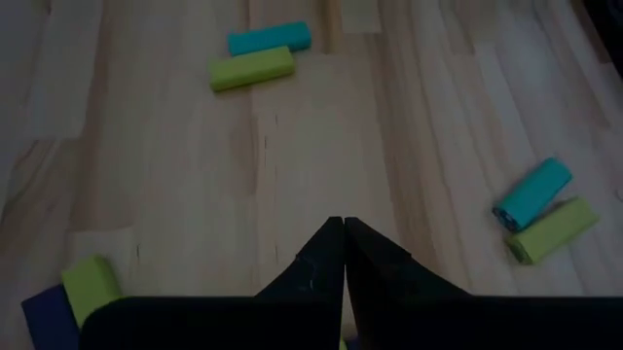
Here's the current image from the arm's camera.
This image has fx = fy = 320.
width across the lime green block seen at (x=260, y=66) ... 26 millimeters
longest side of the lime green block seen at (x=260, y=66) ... 74 millimeters
